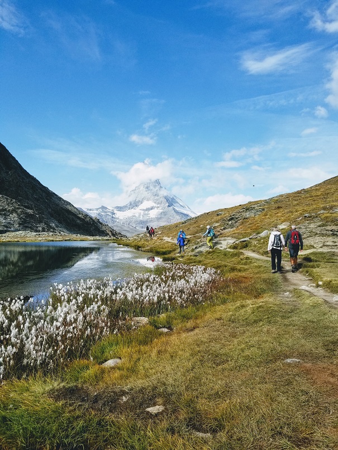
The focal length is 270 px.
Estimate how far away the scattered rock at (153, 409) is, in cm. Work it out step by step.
Edges: (146, 411), (164, 406)
Physical span ≈ 34.3 cm
Apparent span = √((164 − 146)² + (411 − 406)²) = 19 px
Distance from the camera = focal length × physical span / apparent span = 270 × 34.3 / 19 = 487.4 cm
